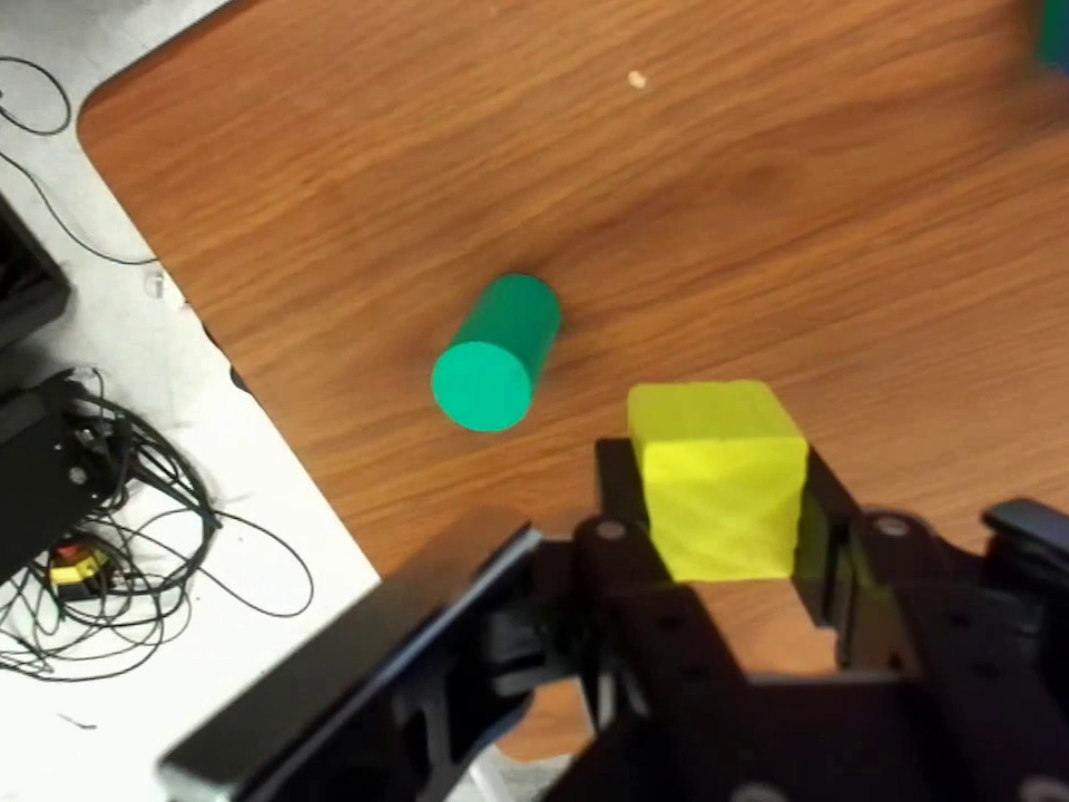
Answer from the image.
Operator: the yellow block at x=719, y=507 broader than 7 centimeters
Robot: No.
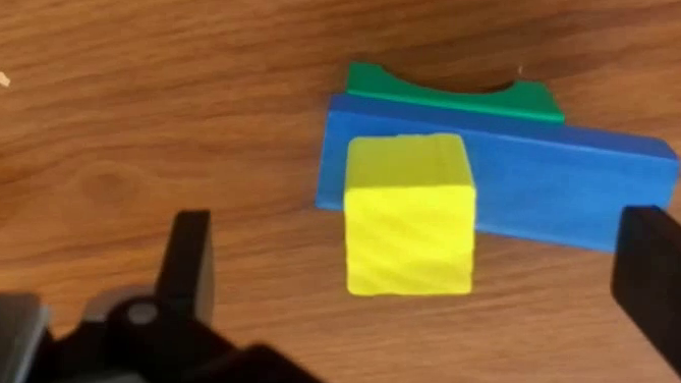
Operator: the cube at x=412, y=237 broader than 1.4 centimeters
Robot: Yes.
